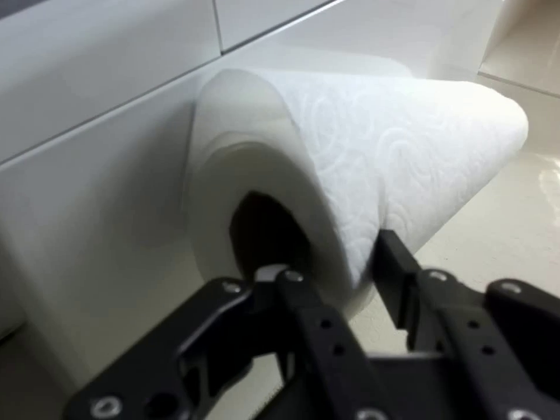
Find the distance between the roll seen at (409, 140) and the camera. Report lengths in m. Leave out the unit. 0.18
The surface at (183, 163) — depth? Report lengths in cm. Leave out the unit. 18
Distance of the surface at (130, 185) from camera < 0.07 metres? no
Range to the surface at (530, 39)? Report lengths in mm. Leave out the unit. 1051
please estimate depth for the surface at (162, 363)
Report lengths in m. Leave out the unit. 0.09
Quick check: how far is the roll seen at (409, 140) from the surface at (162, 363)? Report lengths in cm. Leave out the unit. 14
